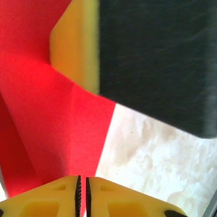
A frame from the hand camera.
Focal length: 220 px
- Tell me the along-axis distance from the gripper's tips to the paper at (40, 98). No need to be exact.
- around 0.03 m
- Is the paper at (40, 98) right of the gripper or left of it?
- left
